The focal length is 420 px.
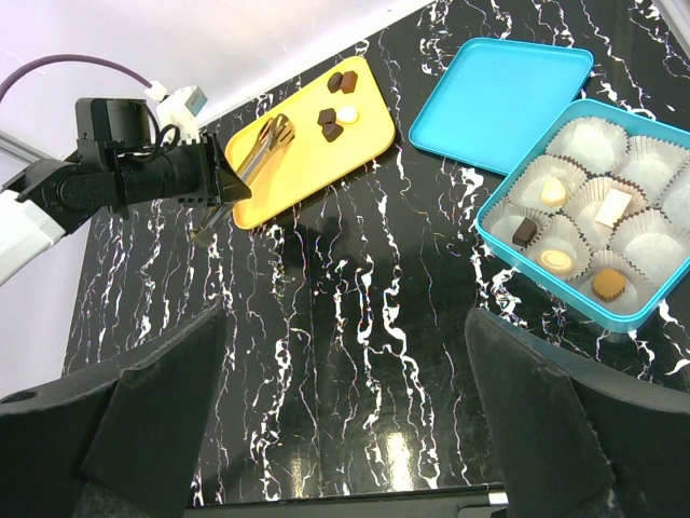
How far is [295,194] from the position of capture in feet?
2.23

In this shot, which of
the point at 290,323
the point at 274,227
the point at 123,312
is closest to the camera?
the point at 290,323

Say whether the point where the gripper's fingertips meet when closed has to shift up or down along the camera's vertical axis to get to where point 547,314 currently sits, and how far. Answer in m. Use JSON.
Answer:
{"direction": "down", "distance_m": 0.035}

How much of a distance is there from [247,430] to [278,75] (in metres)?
0.63

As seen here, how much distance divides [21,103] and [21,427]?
3.394 ft

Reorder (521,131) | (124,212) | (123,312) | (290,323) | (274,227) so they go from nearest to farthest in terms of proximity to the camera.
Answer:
(124,212) < (521,131) < (290,323) < (274,227) < (123,312)

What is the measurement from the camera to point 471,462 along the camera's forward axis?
0.43 m

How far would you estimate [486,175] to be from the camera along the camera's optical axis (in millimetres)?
536

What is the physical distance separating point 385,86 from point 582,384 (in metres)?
0.67

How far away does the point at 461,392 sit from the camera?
462mm

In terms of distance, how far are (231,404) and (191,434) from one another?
1.732ft

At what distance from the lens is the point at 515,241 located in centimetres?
47.5

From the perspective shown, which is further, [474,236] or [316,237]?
[316,237]

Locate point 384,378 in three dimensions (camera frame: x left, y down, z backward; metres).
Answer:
(-0.042, 0.138, -0.510)

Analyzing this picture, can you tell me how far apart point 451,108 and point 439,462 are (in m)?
0.46

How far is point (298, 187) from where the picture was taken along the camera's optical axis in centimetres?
68.4

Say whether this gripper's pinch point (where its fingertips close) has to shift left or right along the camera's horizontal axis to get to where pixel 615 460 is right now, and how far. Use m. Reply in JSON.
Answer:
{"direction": "right", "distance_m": 0.044}

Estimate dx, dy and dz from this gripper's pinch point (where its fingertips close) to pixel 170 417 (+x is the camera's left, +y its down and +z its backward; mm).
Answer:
(42, 18, 46)

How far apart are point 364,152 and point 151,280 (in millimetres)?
466

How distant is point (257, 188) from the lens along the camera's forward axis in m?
0.73

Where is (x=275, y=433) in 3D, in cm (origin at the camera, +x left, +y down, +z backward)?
(9.7, 22.3, -55.4)

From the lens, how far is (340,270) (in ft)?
1.95

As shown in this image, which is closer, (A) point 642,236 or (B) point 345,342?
(A) point 642,236

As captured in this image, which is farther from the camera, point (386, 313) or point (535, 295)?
point (386, 313)

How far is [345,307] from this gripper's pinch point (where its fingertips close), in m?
0.42

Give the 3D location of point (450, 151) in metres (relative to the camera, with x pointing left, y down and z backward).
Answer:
(-0.136, -0.151, -0.571)

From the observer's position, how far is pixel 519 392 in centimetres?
10.2
